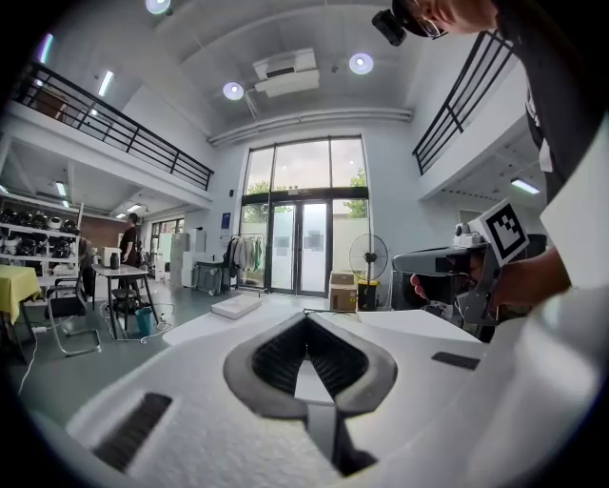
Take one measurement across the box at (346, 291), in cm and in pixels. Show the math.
True span ≈ 50.3 cm
Endpoints: (329, 291), (356, 291)
Span in pixels = 356 - 329 = 27 px
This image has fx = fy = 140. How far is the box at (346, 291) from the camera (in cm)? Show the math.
Depth = focal length * true span / span in pixels = 140 * 50.3 / 27 = 260.8 cm
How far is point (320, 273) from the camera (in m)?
3.544
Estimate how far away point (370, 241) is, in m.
2.708
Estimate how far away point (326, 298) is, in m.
3.394
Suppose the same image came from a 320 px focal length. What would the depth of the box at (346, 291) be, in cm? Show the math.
Depth = focal length * true span / span in pixels = 320 * 50.3 / 27 = 596.1 cm
